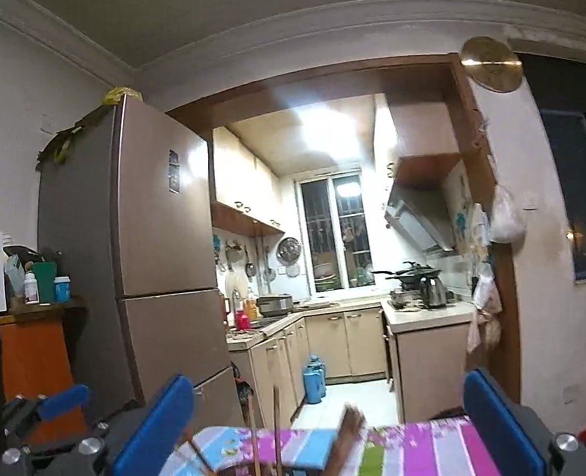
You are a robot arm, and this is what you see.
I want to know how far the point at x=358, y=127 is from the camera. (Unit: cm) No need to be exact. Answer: about 276 cm
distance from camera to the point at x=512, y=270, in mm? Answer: about 1215 mm
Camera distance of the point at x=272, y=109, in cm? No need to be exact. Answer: about 182 cm
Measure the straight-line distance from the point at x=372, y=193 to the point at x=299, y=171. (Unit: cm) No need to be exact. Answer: about 88 cm
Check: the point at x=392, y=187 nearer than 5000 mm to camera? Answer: yep
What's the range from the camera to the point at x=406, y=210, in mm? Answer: about 2395 mm
